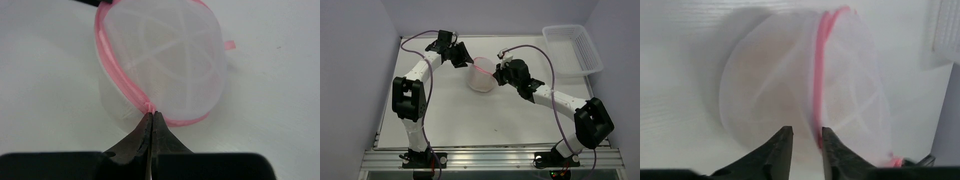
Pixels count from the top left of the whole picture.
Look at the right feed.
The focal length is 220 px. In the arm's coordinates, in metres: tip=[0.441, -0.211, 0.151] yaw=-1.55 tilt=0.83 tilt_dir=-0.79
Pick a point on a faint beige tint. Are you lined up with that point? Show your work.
Faint beige tint: at (755, 90)
Spot straight below the gripper: (739, 91)
Error right in the image: about 0.014 m
Error up in the image: about 0.001 m
Image right, in the arm's axes = (cos(yaw), sin(yaw)) = (cos(-1.55), sin(-1.55)) = (0.021, -1.000)
Image up, in the arm's axes = (-sin(yaw), cos(yaw)) = (1.000, 0.021)
Move = error right * image right + error up * image up = 0.014 * (0.021, -1.000) + 0.001 * (1.000, 0.021) = (0.001, -0.014) m
Target = tip + move = (0.441, -0.211) + (0.001, -0.014) = (0.442, -0.225) m
Distance to move = sqrt(0.001^2 + (-0.014)^2) = 0.014 m
Lined up (within 0.02 m)? 0.014 < 0.02, so yes
